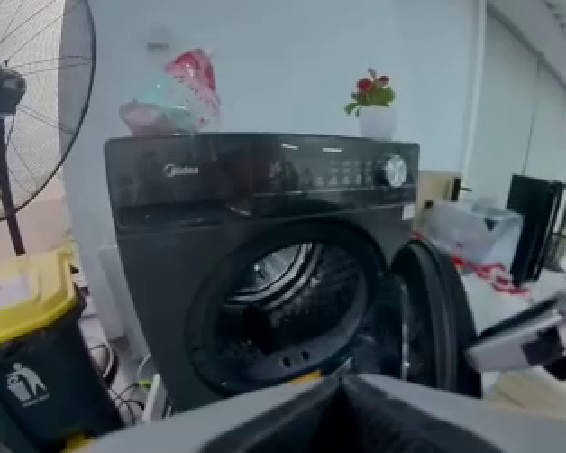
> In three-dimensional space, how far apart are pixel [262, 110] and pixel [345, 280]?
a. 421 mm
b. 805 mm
b
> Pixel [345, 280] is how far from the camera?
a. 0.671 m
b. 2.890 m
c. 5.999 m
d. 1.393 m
a
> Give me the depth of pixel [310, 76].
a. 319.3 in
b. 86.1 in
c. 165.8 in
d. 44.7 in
d
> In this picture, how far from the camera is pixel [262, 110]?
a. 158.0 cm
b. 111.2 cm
b
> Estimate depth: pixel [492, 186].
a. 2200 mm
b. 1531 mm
a
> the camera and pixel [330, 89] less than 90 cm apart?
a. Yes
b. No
b
